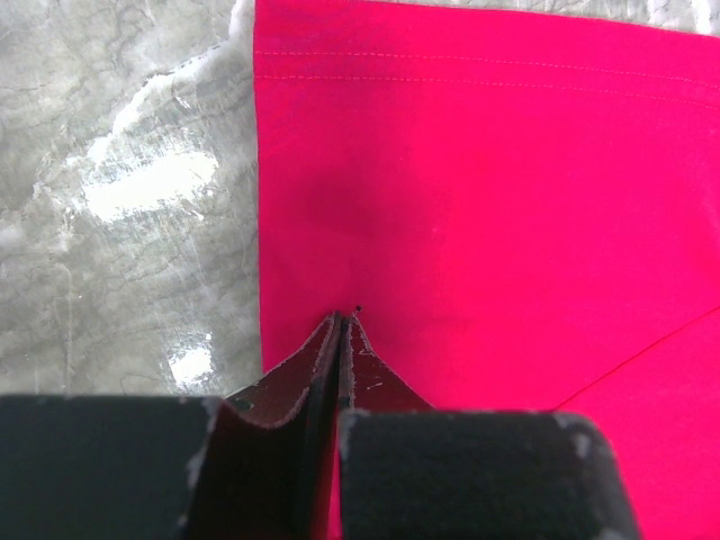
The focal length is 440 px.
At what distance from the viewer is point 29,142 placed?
0.119 m

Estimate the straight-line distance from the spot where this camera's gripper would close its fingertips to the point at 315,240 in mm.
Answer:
30

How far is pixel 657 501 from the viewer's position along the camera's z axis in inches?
7.78

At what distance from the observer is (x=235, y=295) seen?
143 mm

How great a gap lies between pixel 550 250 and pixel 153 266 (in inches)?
5.34

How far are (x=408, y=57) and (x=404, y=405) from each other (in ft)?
0.356

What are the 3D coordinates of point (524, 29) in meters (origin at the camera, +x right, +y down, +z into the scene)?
(0.054, -0.078, 0.141)

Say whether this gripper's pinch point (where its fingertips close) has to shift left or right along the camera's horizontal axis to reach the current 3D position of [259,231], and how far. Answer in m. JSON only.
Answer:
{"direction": "left", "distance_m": 0.025}

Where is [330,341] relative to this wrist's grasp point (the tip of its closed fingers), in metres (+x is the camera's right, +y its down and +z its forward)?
(-0.001, 0.000, -0.035)

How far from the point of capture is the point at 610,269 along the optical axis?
166 millimetres

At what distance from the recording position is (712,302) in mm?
178

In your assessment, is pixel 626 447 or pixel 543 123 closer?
pixel 543 123

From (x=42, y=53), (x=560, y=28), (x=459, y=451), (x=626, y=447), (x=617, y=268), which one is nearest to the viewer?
(x=459, y=451)

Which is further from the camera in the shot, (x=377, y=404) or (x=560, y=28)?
(x=560, y=28)

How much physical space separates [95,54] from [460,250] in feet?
0.405

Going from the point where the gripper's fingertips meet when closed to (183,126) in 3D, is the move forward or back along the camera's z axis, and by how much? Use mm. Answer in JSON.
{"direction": "back", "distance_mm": 23}

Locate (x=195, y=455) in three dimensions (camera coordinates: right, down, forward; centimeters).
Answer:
(-1.2, 1.3, 3.2)

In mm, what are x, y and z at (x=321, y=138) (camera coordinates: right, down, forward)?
(-12, -41, 136)

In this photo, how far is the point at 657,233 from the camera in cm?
16.7

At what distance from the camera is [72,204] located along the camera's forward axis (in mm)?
125

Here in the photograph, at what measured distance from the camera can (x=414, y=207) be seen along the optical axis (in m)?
0.147

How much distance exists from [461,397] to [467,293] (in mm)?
41

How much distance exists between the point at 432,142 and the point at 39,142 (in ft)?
0.375

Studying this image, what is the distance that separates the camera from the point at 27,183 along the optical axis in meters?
0.121

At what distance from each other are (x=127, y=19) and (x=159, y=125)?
0.090 ft

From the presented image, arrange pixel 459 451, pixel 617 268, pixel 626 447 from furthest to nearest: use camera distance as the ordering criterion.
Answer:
pixel 626 447 → pixel 617 268 → pixel 459 451
